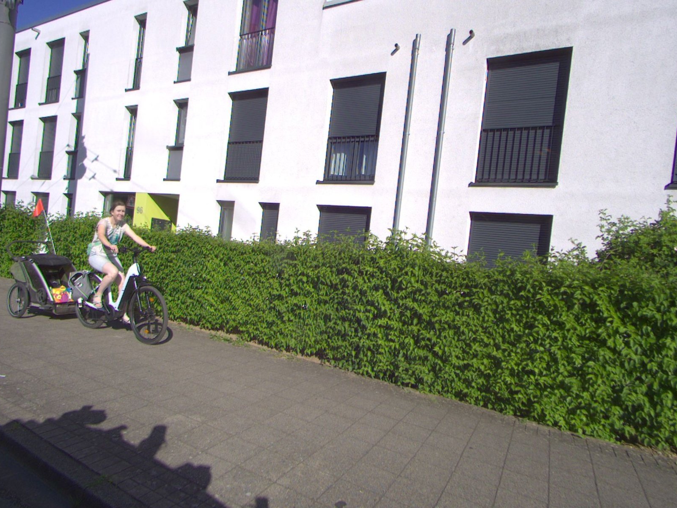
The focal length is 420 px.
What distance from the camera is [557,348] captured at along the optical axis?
4.06 m

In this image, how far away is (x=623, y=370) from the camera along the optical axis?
3.80m

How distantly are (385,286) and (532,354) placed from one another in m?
1.70

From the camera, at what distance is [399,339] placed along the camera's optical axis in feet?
15.9

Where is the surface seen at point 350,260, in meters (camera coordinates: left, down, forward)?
(-0.15, 0.07, 5.26)

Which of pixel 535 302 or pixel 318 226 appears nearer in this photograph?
pixel 535 302

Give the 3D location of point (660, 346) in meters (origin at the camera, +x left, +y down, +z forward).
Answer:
(-2.82, 0.78, 3.70)

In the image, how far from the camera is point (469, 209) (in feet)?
26.5

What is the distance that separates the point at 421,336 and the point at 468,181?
4.37m

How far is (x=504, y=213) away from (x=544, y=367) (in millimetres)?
4236

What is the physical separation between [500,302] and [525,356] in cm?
56

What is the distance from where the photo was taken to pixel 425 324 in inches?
187

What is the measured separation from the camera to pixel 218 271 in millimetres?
6415

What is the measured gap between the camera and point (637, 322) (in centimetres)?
376

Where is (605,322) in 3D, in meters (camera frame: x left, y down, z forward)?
(-2.50, 0.62, 3.94)

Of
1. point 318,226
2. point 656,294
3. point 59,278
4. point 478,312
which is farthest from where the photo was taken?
point 318,226

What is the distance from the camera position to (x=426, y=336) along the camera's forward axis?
4.65m

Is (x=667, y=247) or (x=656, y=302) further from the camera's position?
(x=667, y=247)

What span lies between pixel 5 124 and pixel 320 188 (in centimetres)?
766

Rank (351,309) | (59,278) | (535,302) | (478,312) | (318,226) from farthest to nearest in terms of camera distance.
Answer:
(318,226), (59,278), (351,309), (478,312), (535,302)

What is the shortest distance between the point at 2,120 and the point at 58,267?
5.59 metres

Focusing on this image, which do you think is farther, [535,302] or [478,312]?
[478,312]

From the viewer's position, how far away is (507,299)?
14.1ft
